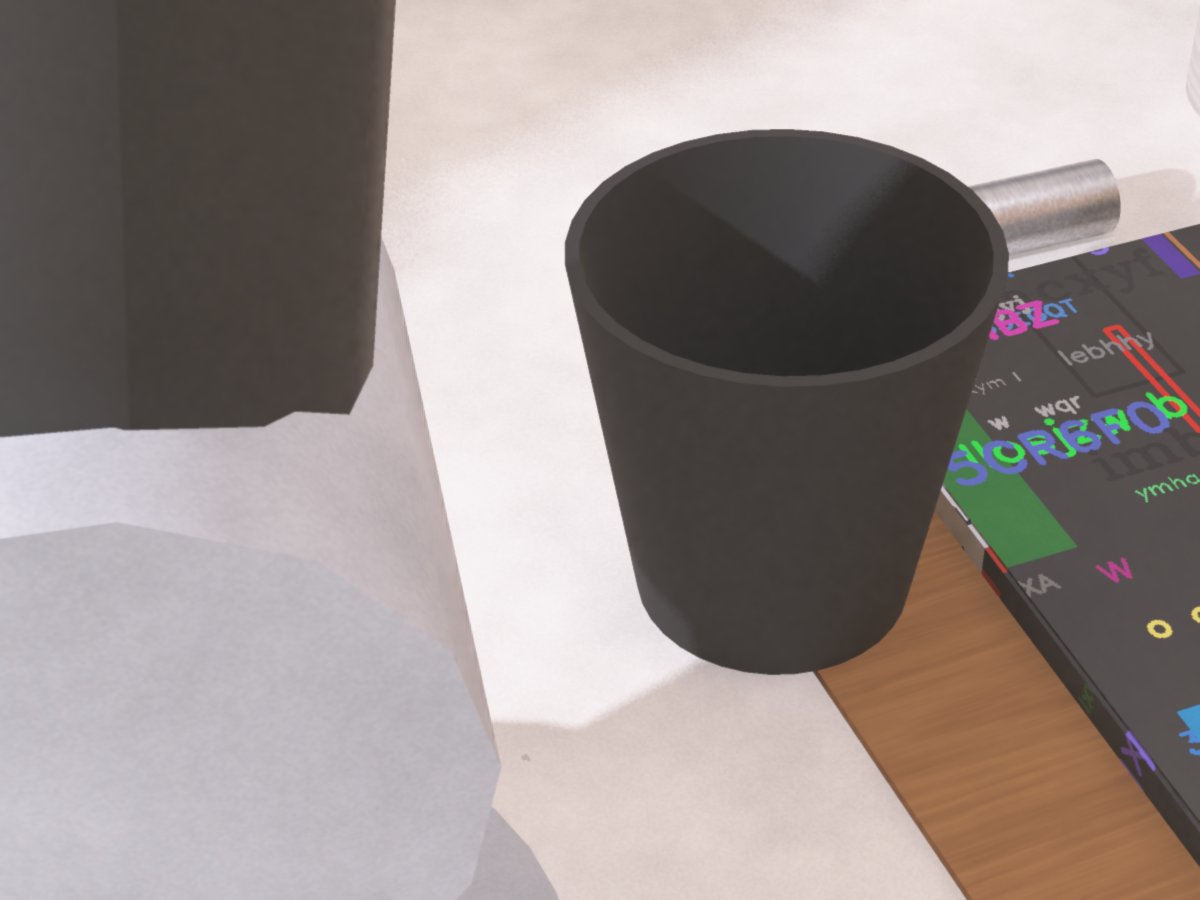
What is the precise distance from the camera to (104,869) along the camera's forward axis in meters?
0.252

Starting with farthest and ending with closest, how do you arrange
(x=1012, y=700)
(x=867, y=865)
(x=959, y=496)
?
1. (x=959, y=496)
2. (x=1012, y=700)
3. (x=867, y=865)

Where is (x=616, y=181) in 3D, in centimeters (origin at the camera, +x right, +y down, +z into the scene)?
(0.3, -5.6, 43.7)

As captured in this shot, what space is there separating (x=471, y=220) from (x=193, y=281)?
1.229 feet

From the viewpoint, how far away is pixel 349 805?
25.3cm

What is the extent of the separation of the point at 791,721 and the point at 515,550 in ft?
0.269

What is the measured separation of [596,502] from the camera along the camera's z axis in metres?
0.502

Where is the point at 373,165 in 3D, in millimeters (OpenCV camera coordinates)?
(-27, -33, 244)

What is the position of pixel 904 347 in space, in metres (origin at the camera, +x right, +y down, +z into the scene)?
(0.067, -0.023, 0.459)

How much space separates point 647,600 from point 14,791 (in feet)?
0.774

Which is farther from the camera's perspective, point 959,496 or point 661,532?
point 959,496

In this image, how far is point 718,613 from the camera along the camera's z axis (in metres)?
0.442

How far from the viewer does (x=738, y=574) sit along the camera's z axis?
429mm

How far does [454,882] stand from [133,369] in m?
0.083

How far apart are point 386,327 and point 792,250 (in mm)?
191

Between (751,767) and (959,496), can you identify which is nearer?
(751,767)

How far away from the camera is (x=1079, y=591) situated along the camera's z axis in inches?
18.04

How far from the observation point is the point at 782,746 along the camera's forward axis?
442 mm

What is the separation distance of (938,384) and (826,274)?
72 mm

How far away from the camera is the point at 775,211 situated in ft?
1.504

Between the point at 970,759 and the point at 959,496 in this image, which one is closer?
the point at 970,759

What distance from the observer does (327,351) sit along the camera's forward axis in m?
0.246

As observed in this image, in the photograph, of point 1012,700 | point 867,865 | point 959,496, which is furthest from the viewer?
point 959,496
